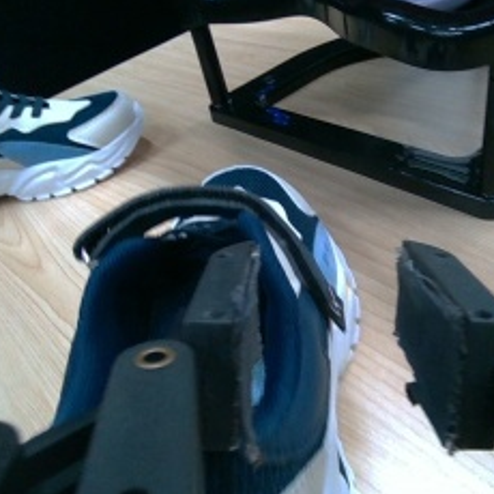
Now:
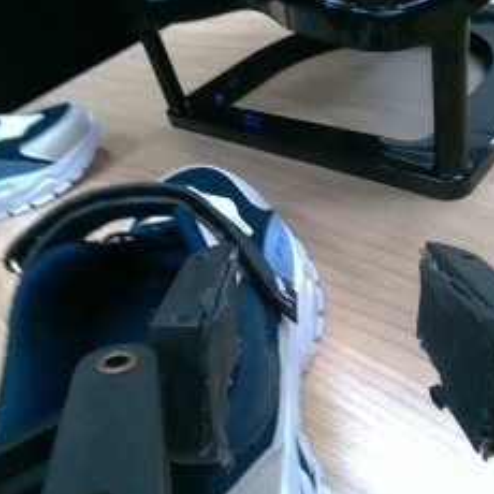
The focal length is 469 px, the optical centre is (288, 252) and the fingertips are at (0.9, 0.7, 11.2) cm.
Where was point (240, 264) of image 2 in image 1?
[299, 271]
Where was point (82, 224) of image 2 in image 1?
[147, 220]
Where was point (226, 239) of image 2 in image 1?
[288, 246]
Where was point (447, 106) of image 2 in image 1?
out of view
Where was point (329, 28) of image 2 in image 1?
[387, 43]
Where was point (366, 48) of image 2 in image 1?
[423, 65]
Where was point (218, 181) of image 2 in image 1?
[266, 184]
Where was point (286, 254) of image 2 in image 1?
[331, 261]
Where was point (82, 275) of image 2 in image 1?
[142, 270]
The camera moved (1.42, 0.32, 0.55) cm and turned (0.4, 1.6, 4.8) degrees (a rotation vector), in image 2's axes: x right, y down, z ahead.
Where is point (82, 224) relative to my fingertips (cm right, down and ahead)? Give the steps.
Same point in image 1: (147, 220)
Lens distortion: small
Corrected for the turn = (147, 220) rotated by (-0.4, -1.6, -4.8) degrees = (131, 236)
Disparity in x = 131 − 82 = 49 px
Pixels from centre = 131 − 288 = -157 px
Depth = (focal length × move right − pixels from centre × move ahead) / disparity = (469 × 1.42 − (-157) × 0.55) / 49 = (665.98 − (-86.35)) / 49 = 752.33 / 49 = 15.4 cm
Right of the camera = (x − centre x) × depth / focal length = (82 − 288) × 15.4 / 469 = -6.8 cm
Down from the camera = (y − centre y) × depth / focal length = (224 − 252) × 15.4 / 469 = -0.9 cm
From the fingertips = (right, down, depth) − fingertips = (-6.8, -0.9, 15.4) − (0.9, 0.7, 11.2) = (-7.7, -1.6, 4.2) cm
Between the fingers? no
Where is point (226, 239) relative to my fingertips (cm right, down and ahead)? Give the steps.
Same point in image 1: (288, 246)
Lens distortion: small
Corrected for the turn = (288, 246) rotated by (-0.4, -1.6, -4.8) degrees = (275, 250)
Disparity in x = 275 − 226 = 49 px
Pixels from centre = 275 − 288 = -13 px
Depth = (focal length × move right − pixels from centre × move ahead) / disparity = (469 × 1.42 − (-13) × 0.55) / 49 = (665.98 − (-7.15)) / 49 = 673.13 / 49 = 13.7 cm
Right of the camera = (x − centre x) × depth / focal length = (226 − 288) × 13.7 / 469 = -1.8 cm
Down from the camera = (y − centre y) × depth / focal length = (239 − 252) × 13.7 / 469 = -0.4 cm
From the fingertips = (right, down, depth) − fingertips = (-1.8, -0.4, 13.7) − (0.9, 0.7, 11.2) = (-2.7, -1.1, 2.5) cm
Between the fingers? no
